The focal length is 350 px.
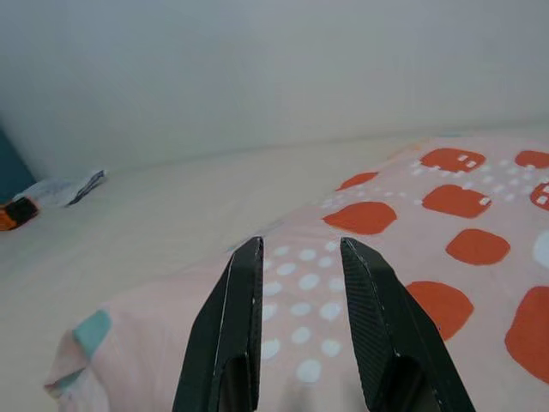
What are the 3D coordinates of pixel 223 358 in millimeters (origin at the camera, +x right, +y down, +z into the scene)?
(-10, 30, 69)

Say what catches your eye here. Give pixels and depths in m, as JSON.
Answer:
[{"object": "small packet", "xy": [60, 188], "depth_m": 1.126}]

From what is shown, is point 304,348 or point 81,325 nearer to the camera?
point 304,348

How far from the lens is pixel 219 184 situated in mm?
831

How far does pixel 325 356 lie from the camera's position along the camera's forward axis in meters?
0.193

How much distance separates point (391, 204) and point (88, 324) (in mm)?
270

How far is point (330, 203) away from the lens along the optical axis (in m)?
0.353

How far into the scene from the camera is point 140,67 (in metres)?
0.909

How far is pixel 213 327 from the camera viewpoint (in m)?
0.074

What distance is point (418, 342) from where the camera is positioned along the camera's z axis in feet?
0.234

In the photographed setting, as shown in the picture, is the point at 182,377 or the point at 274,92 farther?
the point at 274,92

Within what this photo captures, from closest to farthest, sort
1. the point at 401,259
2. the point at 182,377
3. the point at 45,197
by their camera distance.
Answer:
the point at 182,377, the point at 401,259, the point at 45,197

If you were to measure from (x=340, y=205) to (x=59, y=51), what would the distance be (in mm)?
982

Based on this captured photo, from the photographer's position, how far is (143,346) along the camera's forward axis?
0.750ft

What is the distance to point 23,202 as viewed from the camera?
988mm

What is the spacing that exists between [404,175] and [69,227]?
2.702 ft

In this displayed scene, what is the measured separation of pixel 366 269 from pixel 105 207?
91.4 cm

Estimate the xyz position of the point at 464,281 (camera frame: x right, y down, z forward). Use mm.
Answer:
(129, 51, 235)
